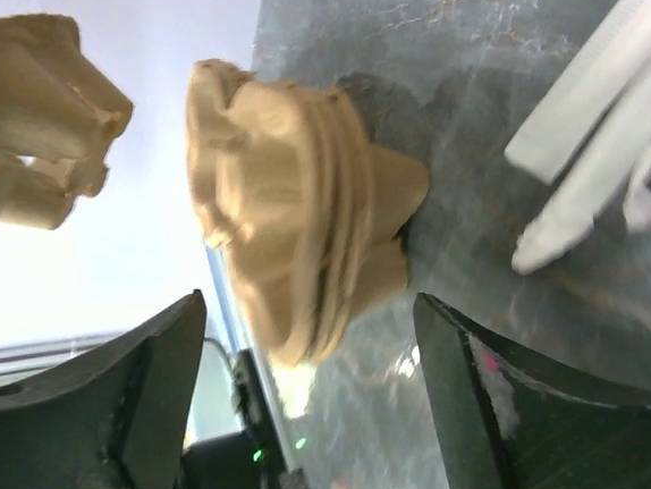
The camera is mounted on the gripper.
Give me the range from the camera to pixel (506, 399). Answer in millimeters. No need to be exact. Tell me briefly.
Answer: About 81 mm.
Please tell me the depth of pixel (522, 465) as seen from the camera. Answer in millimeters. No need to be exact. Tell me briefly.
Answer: 75 mm or so.
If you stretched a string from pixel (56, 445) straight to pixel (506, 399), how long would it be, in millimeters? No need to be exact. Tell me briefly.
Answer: Estimated: 74 mm.
